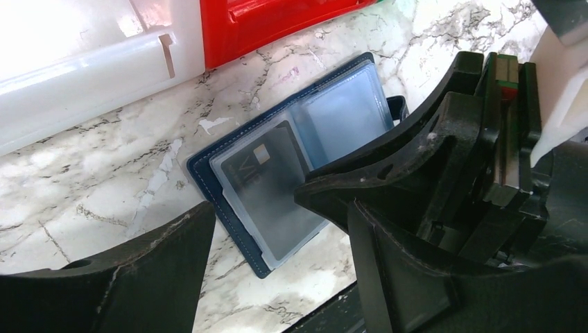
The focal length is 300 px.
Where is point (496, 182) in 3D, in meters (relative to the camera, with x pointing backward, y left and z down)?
(-0.087, -0.059, 0.004)

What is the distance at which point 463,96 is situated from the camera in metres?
0.106

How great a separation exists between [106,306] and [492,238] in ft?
0.396

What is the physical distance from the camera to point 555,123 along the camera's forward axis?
0.088 m

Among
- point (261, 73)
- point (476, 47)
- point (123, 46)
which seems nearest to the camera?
point (123, 46)

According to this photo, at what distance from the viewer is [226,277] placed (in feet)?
0.668

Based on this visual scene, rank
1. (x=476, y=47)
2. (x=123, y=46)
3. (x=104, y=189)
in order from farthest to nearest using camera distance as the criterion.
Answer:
1. (x=476, y=47)
2. (x=104, y=189)
3. (x=123, y=46)

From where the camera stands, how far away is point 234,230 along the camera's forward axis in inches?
7.72

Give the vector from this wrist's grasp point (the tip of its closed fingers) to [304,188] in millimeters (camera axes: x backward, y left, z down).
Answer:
(-33, -12, -8)

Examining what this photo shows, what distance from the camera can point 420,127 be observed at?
0.142 metres

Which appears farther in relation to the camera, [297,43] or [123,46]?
[297,43]

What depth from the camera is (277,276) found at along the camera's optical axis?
22.8 cm

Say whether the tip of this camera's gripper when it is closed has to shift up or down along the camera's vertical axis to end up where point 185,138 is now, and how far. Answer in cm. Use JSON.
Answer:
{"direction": "up", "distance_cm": 3.7}

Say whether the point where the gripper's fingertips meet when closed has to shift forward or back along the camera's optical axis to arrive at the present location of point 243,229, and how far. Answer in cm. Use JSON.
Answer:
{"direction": "forward", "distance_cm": 4.9}

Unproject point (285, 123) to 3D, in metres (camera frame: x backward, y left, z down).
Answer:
(-0.195, 0.008, -0.030)

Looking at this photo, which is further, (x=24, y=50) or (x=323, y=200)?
(x=323, y=200)

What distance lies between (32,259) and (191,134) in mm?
97

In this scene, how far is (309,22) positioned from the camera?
6.43 inches

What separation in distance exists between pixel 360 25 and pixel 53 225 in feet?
0.753

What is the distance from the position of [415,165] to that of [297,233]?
126 mm

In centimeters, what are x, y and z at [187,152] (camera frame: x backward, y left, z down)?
(-17.4, 6.3, -1.0)

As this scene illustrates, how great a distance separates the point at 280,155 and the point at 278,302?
0.119 m

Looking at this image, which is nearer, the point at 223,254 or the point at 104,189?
the point at 104,189

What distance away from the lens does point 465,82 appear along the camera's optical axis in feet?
0.399

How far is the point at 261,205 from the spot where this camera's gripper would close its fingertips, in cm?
5.3

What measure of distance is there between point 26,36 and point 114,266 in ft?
0.395

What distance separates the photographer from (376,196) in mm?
141
